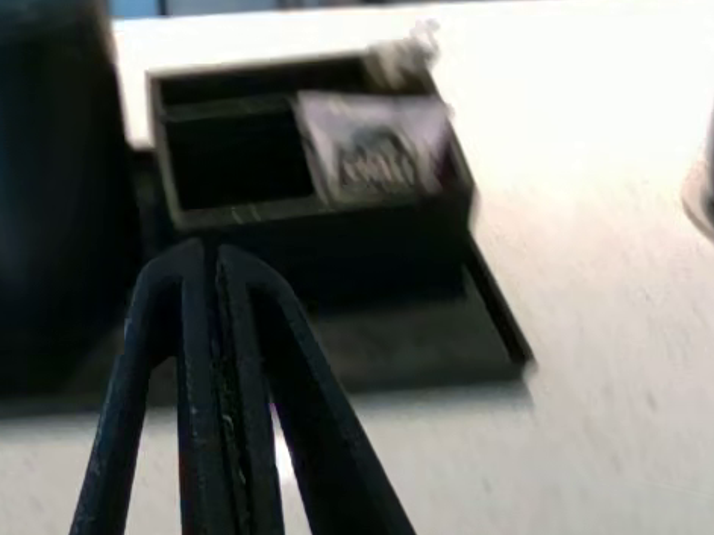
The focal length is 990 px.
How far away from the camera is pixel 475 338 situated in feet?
1.75

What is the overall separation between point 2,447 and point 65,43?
0.654ft

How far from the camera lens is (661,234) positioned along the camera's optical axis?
607mm

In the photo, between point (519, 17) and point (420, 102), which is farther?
point (519, 17)

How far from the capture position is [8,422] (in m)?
0.47

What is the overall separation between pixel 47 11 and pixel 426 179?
0.23 meters

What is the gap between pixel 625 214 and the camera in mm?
620

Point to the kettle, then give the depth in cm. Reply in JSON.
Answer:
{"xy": [3, 137], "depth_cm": 45.3}

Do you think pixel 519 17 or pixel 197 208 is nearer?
pixel 197 208

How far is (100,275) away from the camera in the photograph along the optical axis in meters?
0.53

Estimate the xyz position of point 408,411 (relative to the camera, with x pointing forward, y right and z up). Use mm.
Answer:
(497, 22, -71)

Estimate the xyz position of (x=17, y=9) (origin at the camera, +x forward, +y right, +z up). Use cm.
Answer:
(43.2, -15.4, 11.8)

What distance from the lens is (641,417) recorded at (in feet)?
1.65

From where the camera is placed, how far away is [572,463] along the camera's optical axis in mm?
478

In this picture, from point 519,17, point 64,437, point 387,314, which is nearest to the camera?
point 64,437

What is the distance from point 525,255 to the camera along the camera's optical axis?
586 millimetres

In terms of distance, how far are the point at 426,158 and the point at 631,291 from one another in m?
0.13

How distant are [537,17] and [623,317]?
1.127 ft
